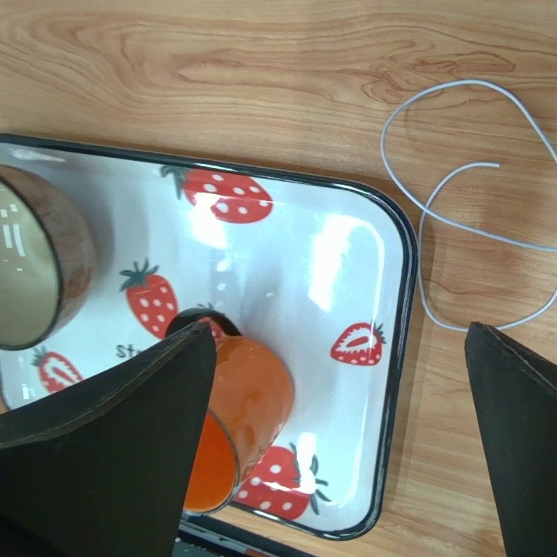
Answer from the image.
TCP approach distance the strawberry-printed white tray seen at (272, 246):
14.4 cm
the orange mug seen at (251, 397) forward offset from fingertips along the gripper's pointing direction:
5.6 cm
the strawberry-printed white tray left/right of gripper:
left
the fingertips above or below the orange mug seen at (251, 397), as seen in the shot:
above
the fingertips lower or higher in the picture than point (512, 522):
higher
